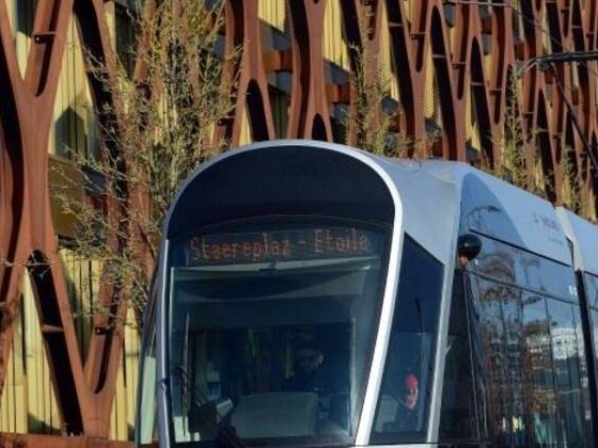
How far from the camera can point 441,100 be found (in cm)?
4500

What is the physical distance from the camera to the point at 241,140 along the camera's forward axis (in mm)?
33275

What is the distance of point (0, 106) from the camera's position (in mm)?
25645

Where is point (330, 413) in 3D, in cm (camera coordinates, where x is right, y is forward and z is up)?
(22, 1436, -131)

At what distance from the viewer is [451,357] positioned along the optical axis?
15.1 meters

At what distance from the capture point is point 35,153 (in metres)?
26.1

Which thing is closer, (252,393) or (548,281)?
(252,393)

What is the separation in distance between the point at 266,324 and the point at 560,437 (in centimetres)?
432

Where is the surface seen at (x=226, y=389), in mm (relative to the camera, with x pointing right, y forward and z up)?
(-507, 14671, -1168)

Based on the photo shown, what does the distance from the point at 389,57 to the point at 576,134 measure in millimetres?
15864

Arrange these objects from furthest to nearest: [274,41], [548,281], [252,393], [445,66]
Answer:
[445,66], [274,41], [548,281], [252,393]

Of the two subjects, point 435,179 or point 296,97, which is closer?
point 435,179

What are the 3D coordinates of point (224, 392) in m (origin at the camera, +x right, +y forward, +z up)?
(-0.52, 14.67, -1.18)

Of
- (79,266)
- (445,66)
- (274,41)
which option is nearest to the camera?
(79,266)

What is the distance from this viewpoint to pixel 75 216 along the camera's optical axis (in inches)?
1022

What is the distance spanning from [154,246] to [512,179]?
53.5ft

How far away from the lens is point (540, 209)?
61.0 ft

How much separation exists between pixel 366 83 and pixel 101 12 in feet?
16.2

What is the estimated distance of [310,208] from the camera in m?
15.1

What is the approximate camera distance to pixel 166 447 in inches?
578

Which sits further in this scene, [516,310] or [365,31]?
[365,31]

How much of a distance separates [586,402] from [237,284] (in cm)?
530

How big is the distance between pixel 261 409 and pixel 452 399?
1487 mm
